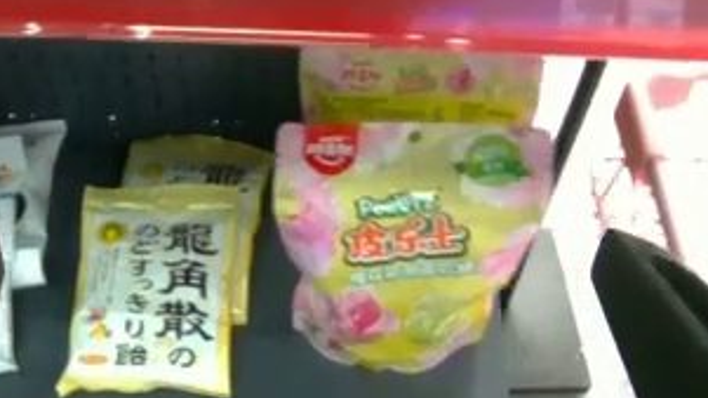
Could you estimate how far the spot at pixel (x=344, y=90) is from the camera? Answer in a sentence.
The photo places the spot at pixel (x=344, y=90) at a depth of 56.6 centimeters.
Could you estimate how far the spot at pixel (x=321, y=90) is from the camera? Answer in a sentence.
The photo places the spot at pixel (x=321, y=90) at a depth of 56.3 centimeters.
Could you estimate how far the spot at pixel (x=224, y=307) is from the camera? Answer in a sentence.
The photo places the spot at pixel (x=224, y=307) at a depth of 60.7 centimeters.
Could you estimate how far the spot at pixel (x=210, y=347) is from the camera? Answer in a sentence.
The photo places the spot at pixel (x=210, y=347) at a depth of 58.2 centimeters.
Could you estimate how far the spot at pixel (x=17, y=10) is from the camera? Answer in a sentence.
The photo places the spot at pixel (x=17, y=10) at a depth of 23.8 centimeters.
